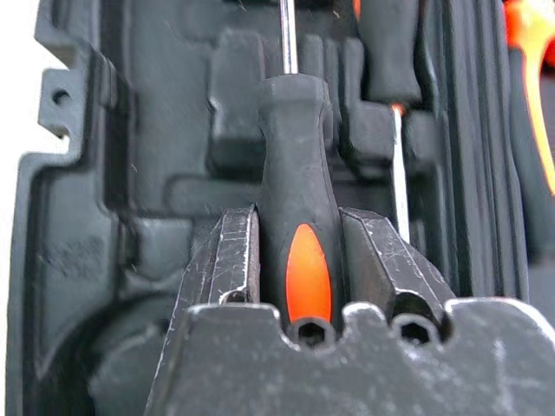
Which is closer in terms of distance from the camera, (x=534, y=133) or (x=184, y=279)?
(x=184, y=279)

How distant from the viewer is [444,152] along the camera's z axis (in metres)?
0.122

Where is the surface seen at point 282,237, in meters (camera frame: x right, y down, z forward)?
(0.002, 0.008, 0.081)

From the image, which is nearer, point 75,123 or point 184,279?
point 184,279

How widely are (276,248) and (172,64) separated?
91mm

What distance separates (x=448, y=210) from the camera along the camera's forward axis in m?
0.119

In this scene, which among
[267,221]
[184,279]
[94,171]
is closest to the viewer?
[184,279]

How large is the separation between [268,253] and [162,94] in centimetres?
8.1

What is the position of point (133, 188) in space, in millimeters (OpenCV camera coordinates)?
(-49, -6, 119)

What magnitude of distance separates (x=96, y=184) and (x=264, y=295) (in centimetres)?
6.4

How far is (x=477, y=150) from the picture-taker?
0.119 metres

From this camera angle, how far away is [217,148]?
0.114 metres

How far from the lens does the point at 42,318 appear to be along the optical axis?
0.319 ft

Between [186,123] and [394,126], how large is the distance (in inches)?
2.96

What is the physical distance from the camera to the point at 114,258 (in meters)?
0.104

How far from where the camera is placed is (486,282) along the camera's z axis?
0.365 ft

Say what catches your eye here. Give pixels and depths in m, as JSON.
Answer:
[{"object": "screwdriver", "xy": [295, 174], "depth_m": 0.086}]

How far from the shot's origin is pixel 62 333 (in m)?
0.099
